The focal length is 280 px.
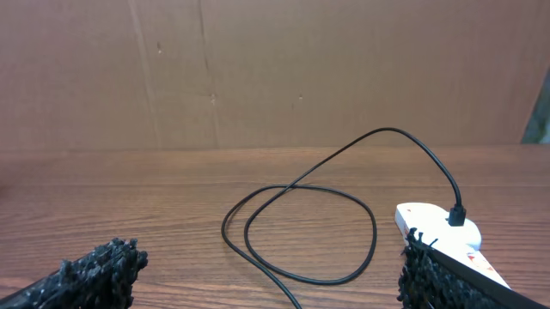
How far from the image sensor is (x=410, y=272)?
9.2cm

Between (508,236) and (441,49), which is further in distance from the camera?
(441,49)

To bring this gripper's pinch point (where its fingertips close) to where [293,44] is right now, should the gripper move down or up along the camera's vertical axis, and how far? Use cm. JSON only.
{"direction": "up", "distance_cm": 25.3}

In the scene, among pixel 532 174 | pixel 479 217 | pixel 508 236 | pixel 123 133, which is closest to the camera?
pixel 508 236

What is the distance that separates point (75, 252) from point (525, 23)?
2.700 feet

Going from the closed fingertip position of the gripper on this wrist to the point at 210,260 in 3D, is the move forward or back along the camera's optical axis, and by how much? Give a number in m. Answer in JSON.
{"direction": "forward", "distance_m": 0.247}

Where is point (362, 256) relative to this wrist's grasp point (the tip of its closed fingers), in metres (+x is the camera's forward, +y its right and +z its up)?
(0.240, 0.108, -0.089)

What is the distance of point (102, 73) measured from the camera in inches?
24.02

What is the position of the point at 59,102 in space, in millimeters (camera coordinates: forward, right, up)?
(646, -498, 119)

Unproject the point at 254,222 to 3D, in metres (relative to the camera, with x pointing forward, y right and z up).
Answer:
(0.403, -0.026, -0.100)

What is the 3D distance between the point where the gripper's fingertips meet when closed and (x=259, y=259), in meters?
0.261

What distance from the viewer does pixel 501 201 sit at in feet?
1.367

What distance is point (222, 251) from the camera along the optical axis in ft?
1.158

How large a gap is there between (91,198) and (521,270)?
0.621 m

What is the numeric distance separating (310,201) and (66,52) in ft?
1.986

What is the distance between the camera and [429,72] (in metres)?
0.555

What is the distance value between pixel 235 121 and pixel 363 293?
0.444 m

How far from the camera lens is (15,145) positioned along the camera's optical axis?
27.74 inches

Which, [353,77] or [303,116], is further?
[303,116]

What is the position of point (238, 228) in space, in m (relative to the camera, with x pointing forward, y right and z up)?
(0.393, -0.048, -0.106)

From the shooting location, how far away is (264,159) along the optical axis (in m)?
0.593

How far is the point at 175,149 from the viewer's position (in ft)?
2.180

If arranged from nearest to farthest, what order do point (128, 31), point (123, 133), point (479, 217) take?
1. point (479, 217)
2. point (128, 31)
3. point (123, 133)

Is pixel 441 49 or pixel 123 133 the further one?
pixel 123 133

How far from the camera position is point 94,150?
2.257 feet

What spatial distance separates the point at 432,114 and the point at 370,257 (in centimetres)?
40.0
